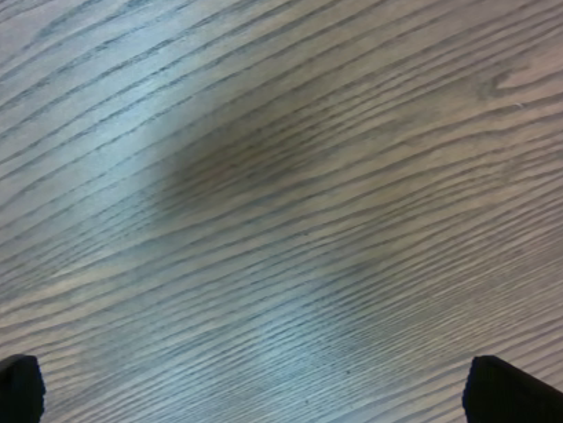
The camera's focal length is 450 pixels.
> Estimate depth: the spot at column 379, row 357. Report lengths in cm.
29.0 centimeters
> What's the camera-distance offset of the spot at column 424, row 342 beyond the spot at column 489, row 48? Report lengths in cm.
4.6 centimeters
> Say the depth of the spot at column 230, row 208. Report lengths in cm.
24.6 centimeters
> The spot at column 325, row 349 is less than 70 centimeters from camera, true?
yes
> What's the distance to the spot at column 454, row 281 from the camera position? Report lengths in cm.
28.3 centimeters
